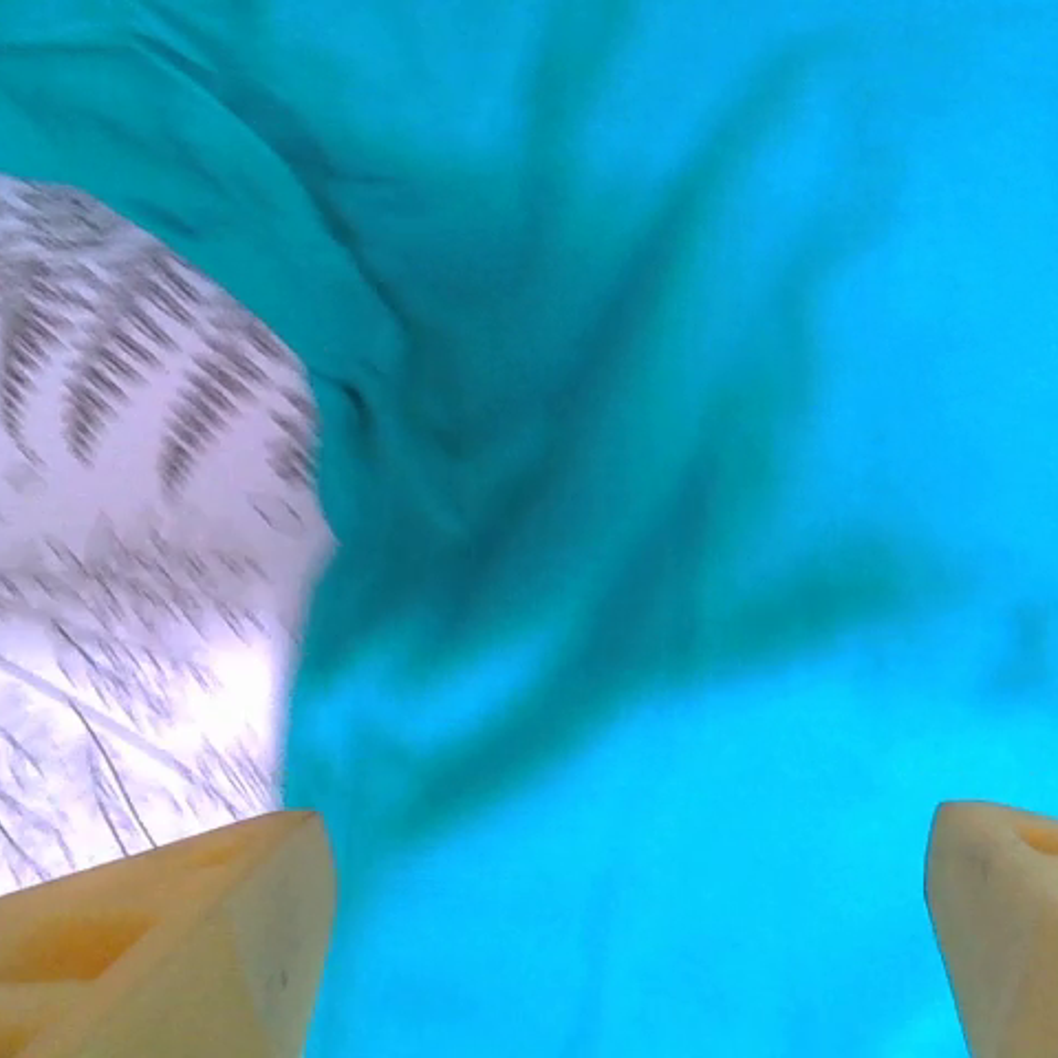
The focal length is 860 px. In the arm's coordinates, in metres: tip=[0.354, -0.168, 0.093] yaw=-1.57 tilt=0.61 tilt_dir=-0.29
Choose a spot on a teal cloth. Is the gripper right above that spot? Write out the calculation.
Teal cloth: at (814, 373)
Spot straight below the gripper: (552, 756)
Gap right in the image ≈ 0.057 m
Gap up in the image ≈ 0.079 m
Image right, in the arm's axes = (cos(yaw), sin(yaw)) = (cos(-1.57), sin(-1.57)) = (0.001, -1.000)
Image up, in the arm's axes = (-sin(yaw), cos(yaw)) = (1.000, 0.001)
Move = gap right · image right + gap up · image up = 0.057 · (0.001, -1.000) + 0.079 · (1.000, 0.001) = (0.079, -0.057) m
New position = tip + move = (0.354, -0.168) + (0.079, -0.057) = (0.433, -0.225) m
Distance to move = √(0.079² + (-0.057)²) = 0.097 m
Lined up (within 0.02 m)? 0.097 ≥ 0.02, so no
